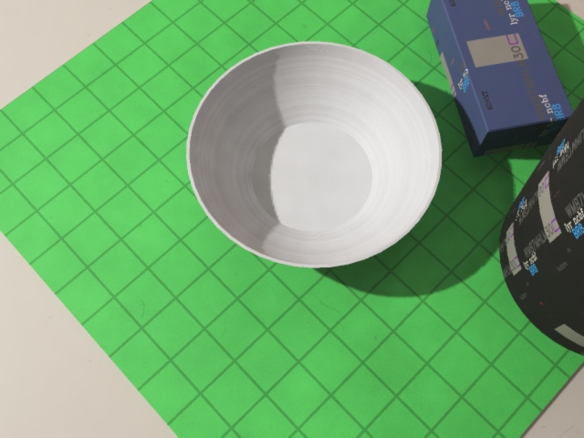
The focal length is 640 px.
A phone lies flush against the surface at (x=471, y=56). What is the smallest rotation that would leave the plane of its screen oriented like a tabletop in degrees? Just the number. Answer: 0
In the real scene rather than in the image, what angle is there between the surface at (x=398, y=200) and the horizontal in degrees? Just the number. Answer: 45
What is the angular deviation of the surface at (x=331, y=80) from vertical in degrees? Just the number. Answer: 43
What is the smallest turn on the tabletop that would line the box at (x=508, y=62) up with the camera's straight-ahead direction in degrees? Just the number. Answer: 11
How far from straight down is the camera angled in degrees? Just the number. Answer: 22
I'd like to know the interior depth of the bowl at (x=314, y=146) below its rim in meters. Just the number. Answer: 0.036
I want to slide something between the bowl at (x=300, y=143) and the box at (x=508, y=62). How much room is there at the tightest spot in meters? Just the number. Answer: 0.030
